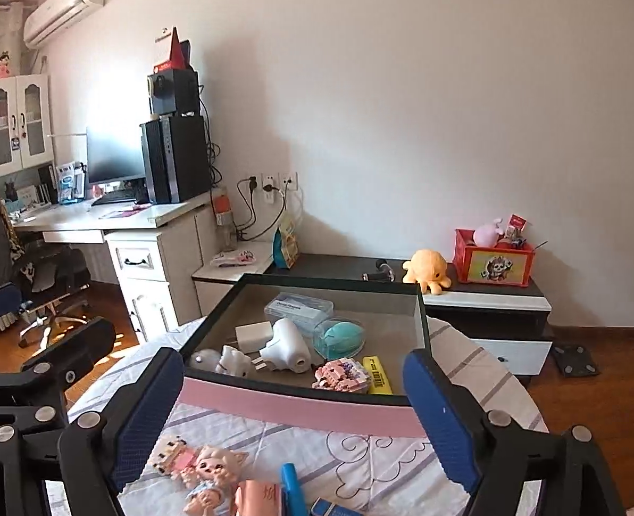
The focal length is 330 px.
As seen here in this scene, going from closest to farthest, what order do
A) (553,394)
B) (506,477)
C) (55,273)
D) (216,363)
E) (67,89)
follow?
(506,477) < (216,363) < (553,394) < (55,273) < (67,89)

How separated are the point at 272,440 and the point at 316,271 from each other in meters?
1.109

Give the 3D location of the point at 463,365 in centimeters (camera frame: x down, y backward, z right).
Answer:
(13.6, -37.9, 19.1)

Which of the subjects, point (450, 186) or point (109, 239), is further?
point (450, 186)

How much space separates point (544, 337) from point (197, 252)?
1507 millimetres

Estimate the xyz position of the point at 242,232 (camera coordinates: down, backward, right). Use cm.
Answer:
(-12.5, -159.1, -36.8)

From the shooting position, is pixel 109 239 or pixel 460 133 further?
pixel 460 133

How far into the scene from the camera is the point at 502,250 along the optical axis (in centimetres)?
116.8

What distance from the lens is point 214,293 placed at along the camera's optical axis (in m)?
1.319

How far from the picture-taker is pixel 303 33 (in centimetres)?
121.3

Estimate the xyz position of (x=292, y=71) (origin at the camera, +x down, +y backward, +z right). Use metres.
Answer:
(-0.832, -1.290, -0.096)

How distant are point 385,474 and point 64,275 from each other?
1.867 metres

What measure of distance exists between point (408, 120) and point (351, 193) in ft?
1.364

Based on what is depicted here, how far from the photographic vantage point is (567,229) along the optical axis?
4.078ft

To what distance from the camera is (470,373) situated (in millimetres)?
361

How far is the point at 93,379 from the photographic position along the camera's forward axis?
1.236m

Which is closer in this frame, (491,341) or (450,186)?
(491,341)

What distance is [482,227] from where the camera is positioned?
124.6 centimetres

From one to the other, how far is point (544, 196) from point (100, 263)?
8.976ft

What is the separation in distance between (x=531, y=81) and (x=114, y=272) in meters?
2.693

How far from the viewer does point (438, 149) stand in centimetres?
128.7

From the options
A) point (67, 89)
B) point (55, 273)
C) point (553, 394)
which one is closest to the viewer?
point (553, 394)

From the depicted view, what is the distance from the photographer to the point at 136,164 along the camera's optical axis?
1436 mm
